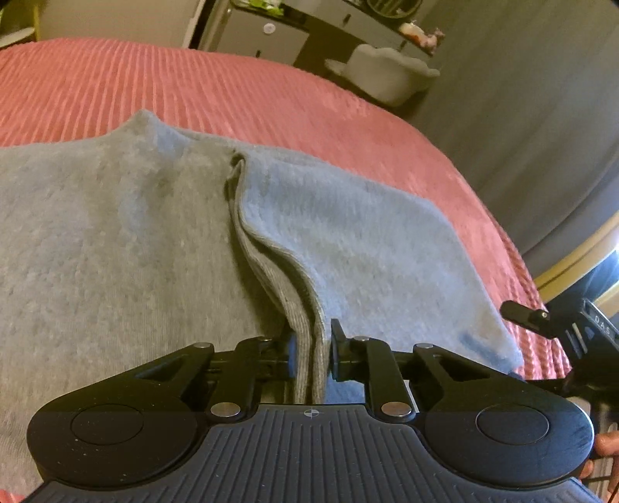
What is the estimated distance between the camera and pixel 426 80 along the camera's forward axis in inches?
47.88

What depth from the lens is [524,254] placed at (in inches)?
39.70

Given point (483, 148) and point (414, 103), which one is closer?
point (483, 148)

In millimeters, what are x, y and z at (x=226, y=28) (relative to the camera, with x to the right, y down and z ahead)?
(-383, -1052, 988)

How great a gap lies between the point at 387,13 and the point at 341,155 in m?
1.757

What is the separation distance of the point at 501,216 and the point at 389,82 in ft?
2.718

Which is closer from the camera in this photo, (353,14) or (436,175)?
(436,175)

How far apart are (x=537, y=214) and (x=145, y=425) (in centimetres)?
135.8

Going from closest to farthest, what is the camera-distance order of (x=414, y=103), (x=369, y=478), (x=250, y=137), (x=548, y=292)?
(x=369, y=478) → (x=250, y=137) → (x=548, y=292) → (x=414, y=103)

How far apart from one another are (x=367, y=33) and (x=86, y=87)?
56.80 inches

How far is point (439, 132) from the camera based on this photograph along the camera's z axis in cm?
139.7

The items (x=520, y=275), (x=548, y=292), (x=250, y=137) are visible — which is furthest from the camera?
(x=548, y=292)

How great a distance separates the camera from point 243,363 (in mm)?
85

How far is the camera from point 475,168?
1222 millimetres

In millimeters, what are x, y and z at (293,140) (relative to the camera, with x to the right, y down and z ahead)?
(-23, -156, 366)

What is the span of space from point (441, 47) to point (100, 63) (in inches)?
71.00

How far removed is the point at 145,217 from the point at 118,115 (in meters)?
0.192

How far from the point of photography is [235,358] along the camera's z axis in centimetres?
8.8

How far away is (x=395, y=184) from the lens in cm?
43.3

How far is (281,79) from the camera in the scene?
19.25 inches

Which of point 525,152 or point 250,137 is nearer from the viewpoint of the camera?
point 250,137

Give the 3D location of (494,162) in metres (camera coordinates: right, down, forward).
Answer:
(0.866, -0.452, 1.131)

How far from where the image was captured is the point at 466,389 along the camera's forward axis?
6.4cm
